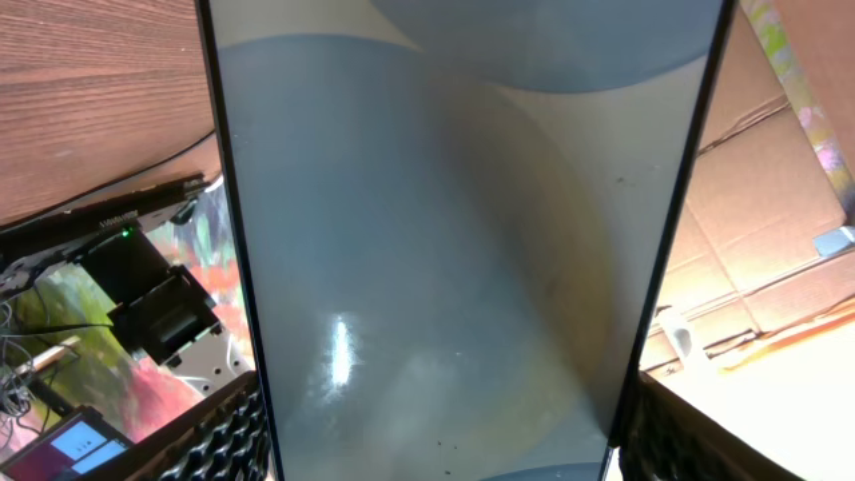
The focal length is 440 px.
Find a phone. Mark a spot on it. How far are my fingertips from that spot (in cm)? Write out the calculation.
Where the fingertips would meet: pixel (424, 395), depth: about 9.5 cm
Phone: pixel (458, 135), depth: about 7.0 cm
Forward = object depth - fingertip depth = 7.0 - 9.5 = -2.5 cm
Right of the fingertips: about 0.6 cm
Down from the fingertips: about -5.1 cm
Total distance = sqrt(forward^2 + right^2 + down^2) = sqrt((-2.5)^2 + 0.6^2 + (-5.1)^2) = 5.7 cm
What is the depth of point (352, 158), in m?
0.07
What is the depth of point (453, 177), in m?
0.07
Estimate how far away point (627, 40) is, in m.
0.06
